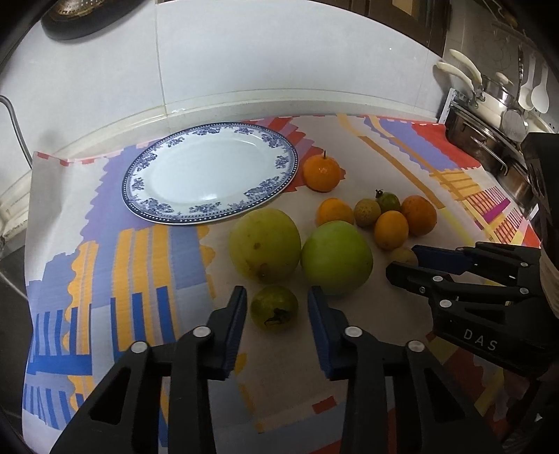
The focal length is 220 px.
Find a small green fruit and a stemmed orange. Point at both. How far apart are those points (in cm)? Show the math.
Small green fruit: at (274, 307), depth: about 11.6 cm
Stemmed orange: at (321, 173), depth: about 20.3 cm
Difference in the image plane: about 11.2 cm
Depth difference = 20.3 - 11.6 = 8.7 cm
Distance = sqrt(difference in the image plane^2 + depth difference^2) = sqrt(11.2^2 + 8.7^2) = 14.2 cm
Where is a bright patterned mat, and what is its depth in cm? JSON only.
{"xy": [105, 265], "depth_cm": 14.9}
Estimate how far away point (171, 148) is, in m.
0.26
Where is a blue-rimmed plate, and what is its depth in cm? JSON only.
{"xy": [140, 183], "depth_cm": 21.0}
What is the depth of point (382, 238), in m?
0.16
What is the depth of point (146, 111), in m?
0.25
